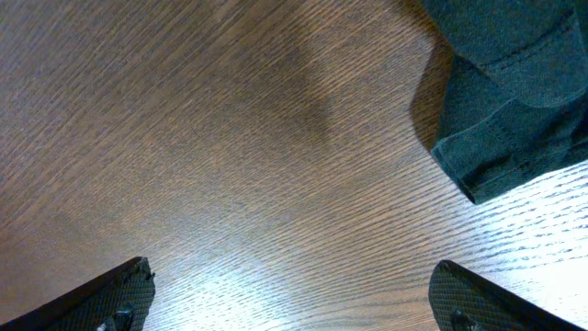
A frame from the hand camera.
Q: fingertips to the dark garment located at 513,132, forward component along the gripper's axis only? Tell me briefly.
A: 4.6 cm or so.
Q: How far laterally do the gripper fingers have to travel to be aligned with the dark garment located at 513,132? Tell me briefly.
A: Estimate: 9.2 cm right.
